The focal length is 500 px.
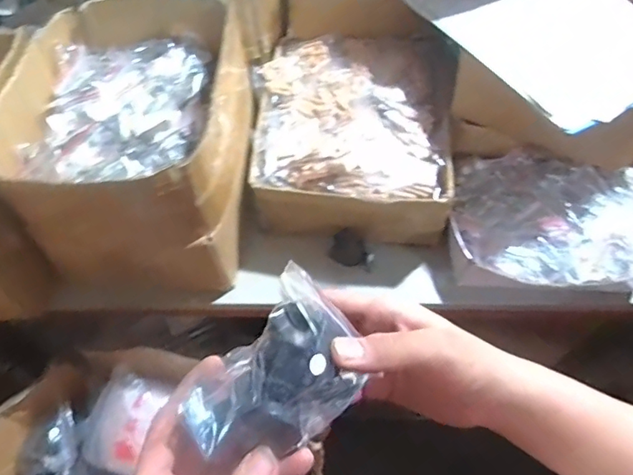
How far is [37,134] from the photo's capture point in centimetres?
62.5

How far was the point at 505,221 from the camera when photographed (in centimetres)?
63.4

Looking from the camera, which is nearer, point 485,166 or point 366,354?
point 366,354

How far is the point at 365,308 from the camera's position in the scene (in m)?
0.35

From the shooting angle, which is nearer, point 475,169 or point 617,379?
point 475,169

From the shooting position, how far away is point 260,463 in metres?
0.28

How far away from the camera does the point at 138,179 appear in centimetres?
47.5

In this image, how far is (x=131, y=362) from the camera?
687mm

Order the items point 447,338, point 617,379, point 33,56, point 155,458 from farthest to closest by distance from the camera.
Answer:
point 617,379
point 33,56
point 447,338
point 155,458

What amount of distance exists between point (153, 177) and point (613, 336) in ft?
3.93

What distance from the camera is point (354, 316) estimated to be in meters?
0.35

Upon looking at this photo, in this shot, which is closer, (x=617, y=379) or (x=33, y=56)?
(x=33, y=56)

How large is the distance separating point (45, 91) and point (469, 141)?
0.59m

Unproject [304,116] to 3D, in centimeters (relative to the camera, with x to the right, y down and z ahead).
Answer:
(-1.9, -16.7, 66.0)

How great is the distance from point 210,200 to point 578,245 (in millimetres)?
436

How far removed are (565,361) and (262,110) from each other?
106.2 cm

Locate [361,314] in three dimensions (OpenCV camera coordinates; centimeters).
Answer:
(2.9, 4.9, 34.7)

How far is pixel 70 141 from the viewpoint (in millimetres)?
582

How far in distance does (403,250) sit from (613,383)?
88.9cm

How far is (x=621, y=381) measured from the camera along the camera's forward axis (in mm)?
1294

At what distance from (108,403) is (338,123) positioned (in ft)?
1.62

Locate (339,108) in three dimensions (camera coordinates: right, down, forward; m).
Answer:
(0.029, -0.173, 0.648)

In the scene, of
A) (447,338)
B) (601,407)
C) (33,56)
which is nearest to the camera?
(447,338)
